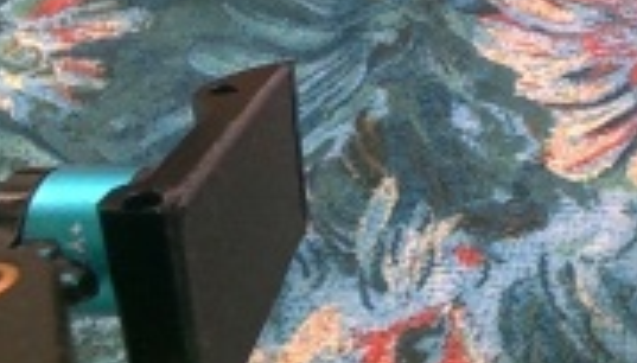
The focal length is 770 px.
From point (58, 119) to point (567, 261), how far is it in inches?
4.94

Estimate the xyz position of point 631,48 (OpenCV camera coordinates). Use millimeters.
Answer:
(87, -37, 203)

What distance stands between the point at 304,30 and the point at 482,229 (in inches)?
3.52

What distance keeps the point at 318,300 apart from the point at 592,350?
50 mm

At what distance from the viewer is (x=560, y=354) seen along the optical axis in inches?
5.26

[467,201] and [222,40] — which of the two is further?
[222,40]

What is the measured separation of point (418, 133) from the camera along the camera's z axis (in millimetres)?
179

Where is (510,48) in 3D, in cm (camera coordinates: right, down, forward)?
(5.3, -3.7, 20.7)

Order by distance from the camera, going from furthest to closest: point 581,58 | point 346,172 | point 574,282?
point 581,58 > point 346,172 > point 574,282

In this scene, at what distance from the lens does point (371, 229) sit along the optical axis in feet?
0.52

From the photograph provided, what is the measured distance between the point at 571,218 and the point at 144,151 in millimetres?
98

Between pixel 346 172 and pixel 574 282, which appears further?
pixel 346 172

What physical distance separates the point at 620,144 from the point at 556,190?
0.077 feet

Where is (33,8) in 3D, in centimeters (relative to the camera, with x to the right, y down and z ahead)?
(-7.8, -4.9, 23.2)

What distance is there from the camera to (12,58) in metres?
0.22

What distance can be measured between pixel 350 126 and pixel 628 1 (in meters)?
0.11

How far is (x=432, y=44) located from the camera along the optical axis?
20.5cm

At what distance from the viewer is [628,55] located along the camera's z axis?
20.1 centimetres

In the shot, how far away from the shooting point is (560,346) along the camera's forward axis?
0.441 ft

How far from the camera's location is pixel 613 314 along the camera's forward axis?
13.9cm

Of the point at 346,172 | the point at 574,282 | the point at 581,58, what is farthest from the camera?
the point at 581,58

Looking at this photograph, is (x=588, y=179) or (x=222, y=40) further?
(x=222, y=40)

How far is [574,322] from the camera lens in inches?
5.44
